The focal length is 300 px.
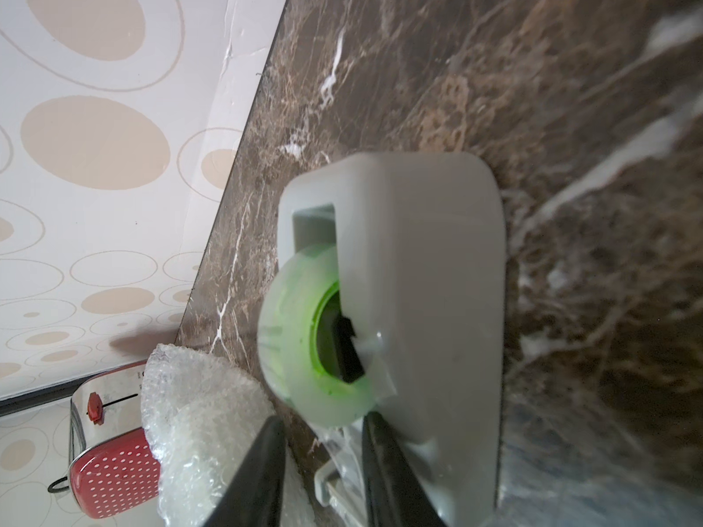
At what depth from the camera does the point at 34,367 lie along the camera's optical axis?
55.0cm

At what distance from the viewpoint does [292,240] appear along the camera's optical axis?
9.3 centimetres

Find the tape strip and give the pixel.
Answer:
(339,449)

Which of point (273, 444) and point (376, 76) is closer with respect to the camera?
point (273, 444)

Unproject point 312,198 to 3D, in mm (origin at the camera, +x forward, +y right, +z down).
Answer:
(84, -12, -18)

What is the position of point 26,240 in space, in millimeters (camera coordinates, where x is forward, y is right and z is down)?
(287, -354, -24)

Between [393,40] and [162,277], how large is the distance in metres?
0.489

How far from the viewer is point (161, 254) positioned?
40.9 cm

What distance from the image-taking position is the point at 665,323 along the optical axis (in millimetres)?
72

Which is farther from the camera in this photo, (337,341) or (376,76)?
(376,76)

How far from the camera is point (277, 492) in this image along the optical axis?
0.269 feet

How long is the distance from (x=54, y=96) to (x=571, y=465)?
34.0 cm

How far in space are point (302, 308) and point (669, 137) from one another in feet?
0.288

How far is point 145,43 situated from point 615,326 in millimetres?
284

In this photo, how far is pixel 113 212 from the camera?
307 mm

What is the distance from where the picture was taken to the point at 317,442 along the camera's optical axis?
0.636 feet

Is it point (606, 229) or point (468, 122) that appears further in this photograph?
point (468, 122)

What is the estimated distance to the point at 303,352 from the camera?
0.079 metres
